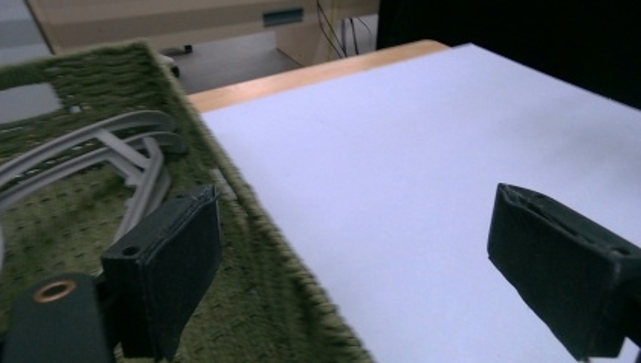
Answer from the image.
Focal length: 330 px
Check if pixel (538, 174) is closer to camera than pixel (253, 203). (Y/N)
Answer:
N
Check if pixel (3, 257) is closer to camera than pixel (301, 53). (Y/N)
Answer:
Y
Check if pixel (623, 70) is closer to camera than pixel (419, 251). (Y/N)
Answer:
N
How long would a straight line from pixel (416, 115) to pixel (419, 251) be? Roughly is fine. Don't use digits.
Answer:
two hundred thirty-two millimetres
